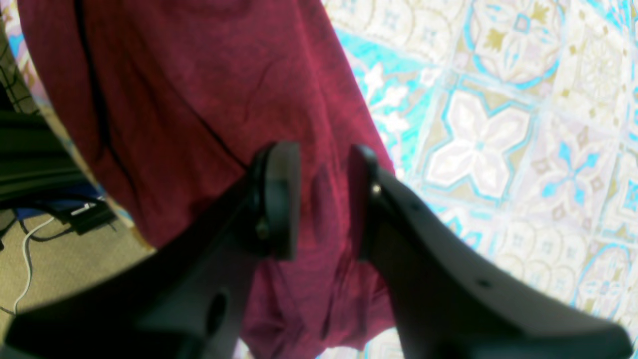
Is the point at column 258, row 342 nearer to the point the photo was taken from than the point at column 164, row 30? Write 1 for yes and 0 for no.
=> 0
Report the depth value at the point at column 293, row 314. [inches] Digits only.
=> 5.7
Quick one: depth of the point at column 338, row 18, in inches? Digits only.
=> 6.2
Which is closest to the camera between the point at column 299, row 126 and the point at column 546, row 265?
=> point at column 299, row 126
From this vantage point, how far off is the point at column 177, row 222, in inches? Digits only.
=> 5.2
